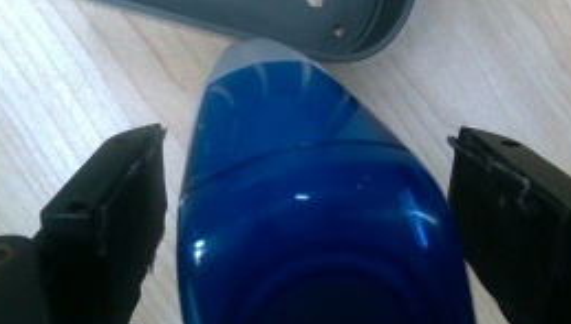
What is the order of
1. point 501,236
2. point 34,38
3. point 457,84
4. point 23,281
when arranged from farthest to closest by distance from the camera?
point 457,84
point 34,38
point 501,236
point 23,281

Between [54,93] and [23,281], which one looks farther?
[54,93]

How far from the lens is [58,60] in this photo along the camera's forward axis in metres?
0.200

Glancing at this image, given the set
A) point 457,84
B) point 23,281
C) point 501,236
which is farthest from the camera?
point 457,84

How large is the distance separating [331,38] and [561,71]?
10.7cm

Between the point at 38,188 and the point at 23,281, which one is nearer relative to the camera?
the point at 23,281

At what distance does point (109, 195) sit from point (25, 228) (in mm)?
168

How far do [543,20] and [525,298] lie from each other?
17.7 centimetres

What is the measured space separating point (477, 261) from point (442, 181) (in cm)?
13.7

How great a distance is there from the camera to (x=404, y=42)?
0.699 ft

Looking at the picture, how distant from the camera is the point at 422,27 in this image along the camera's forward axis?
0.696 ft

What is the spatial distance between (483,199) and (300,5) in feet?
0.449

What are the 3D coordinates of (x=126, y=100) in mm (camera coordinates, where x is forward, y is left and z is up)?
(206, 70, 27)

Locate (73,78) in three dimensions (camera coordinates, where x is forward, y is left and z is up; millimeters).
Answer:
(202, 92, 36)

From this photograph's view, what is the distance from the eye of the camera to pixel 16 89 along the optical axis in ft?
0.657

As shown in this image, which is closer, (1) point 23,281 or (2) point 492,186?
(1) point 23,281

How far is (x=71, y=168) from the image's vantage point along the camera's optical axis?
21.0cm

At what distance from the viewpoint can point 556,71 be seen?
0.222 metres

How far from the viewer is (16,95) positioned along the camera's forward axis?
0.201m

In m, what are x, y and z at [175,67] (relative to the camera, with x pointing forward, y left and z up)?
(0.205, 0.048, 0.041)

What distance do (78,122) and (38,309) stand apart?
0.165 metres

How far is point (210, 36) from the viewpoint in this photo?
204 mm

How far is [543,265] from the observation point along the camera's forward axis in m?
0.076
